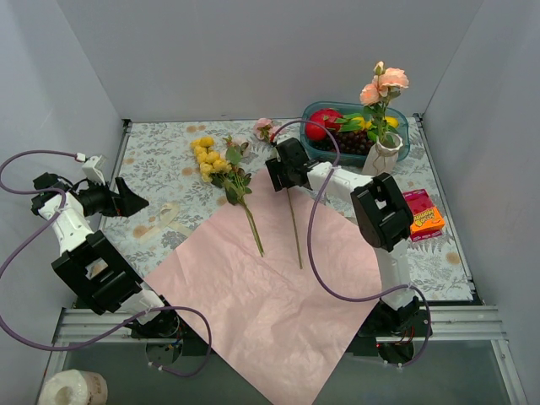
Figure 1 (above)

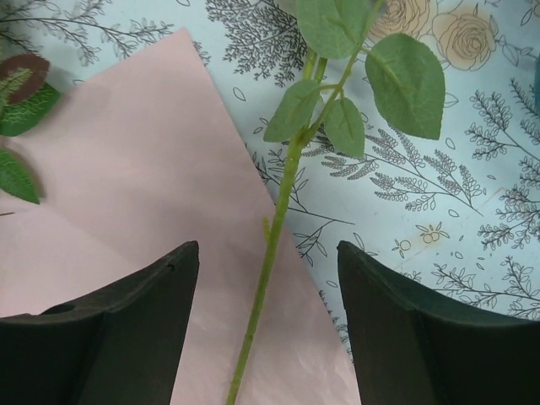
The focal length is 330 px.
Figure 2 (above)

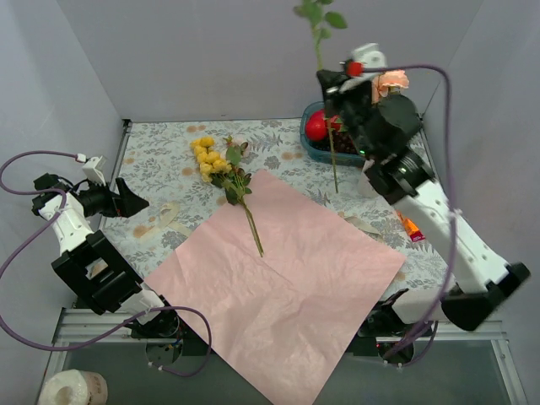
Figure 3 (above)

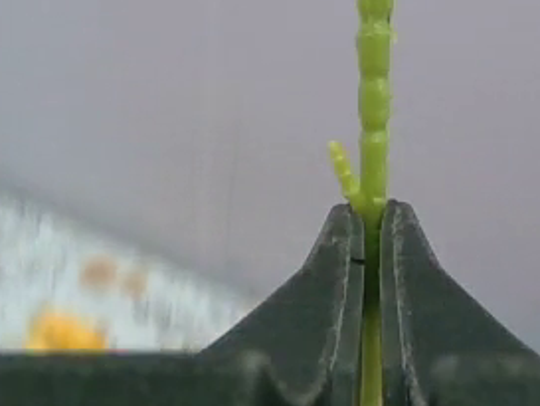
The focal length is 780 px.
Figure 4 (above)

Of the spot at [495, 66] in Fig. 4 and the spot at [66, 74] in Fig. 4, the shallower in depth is the spot at [495, 66] in Fig. 4.
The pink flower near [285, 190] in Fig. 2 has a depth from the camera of 16.7 centimetres.
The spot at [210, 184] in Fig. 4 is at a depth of 79.5 centimetres.
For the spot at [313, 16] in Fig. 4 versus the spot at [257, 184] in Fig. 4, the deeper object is the spot at [257, 184] in Fig. 4.
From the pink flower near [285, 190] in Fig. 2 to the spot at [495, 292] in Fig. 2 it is 13.1 centimetres.
